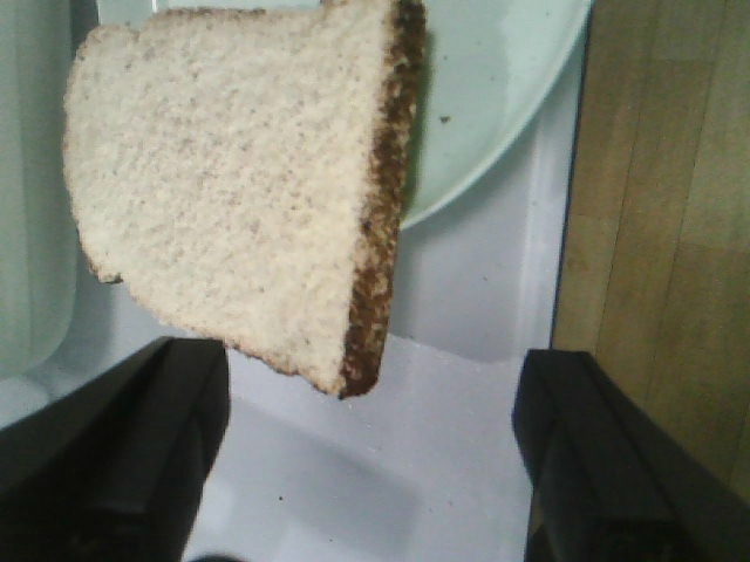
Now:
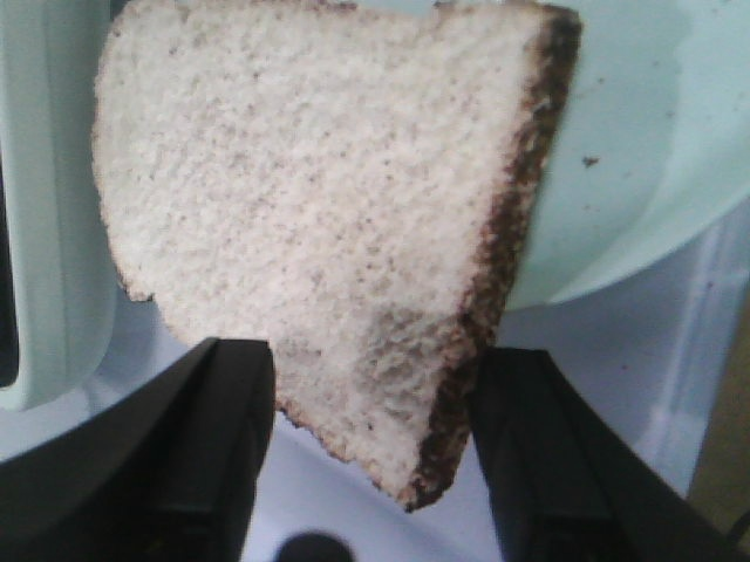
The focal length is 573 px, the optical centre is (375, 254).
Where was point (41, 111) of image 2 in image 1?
[17, 122]
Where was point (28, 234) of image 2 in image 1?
[6, 226]
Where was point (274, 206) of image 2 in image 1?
[217, 176]
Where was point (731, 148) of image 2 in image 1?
[525, 91]
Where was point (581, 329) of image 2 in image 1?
[458, 256]
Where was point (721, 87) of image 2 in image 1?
[521, 52]
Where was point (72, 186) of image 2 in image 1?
[43, 187]
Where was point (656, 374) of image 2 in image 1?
[513, 281]
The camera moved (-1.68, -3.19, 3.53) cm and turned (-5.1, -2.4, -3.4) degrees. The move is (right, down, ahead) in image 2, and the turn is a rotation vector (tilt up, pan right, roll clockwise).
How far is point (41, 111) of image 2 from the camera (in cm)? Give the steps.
Match in image 1: (17, 122)
Lens distortion: small
Corrected for the turn = (17, 122) rotated by (5.1, 2.4, 3.4) degrees = (51, 50)
Parallax in y = 50 − 111 = -61 px
Pixels from centre = 50 − 254 = -204 px
Depth = (focal length × move down − pixels from centre × move ahead) ÷ parallax = (573 × (-3.19) − (-204) × 3.53) ÷ (-61) = (-1827.87 − (-720.12)) ÷ (-61) = -1107.75 ÷ (-61) = 18.2 cm
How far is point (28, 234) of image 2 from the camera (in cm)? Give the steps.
Match in image 1: (6, 226)
Lens distortion: small
Corrected for the turn = (6, 226) rotated by (5.1, 2.4, 3.4) degrees = (39, 155)
Parallax in y = 155 − 234 = -79 px
Pixels from centre = 155 − 254 = -99 px
Depth = (focal length × move down − pixels from centre × move ahead) ÷ parallax = (573 × (-3.19) − (-99) × 3.53) ÷ (-79) = (-1827.87 − (-349.47)) ÷ (-79) = -1478.4 ÷ (-79) = 18.7 cm
